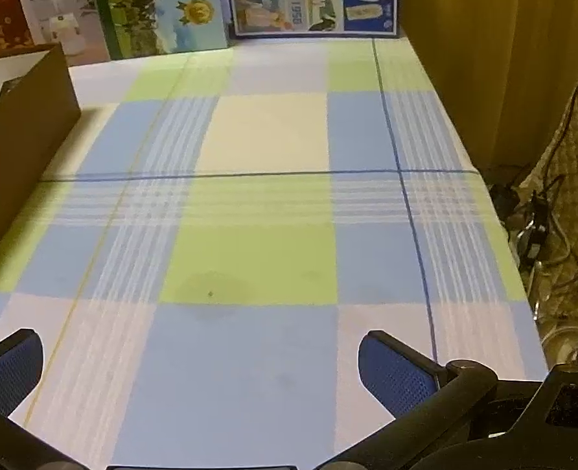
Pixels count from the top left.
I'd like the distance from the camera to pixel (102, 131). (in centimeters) 59.0 centimeters
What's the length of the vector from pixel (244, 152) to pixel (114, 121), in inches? 8.0 inches
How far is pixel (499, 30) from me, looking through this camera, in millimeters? 838 millimeters
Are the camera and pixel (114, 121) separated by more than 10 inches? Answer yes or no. Yes
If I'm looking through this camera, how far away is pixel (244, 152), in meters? 0.542 meters
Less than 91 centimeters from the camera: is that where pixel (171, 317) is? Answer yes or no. Yes
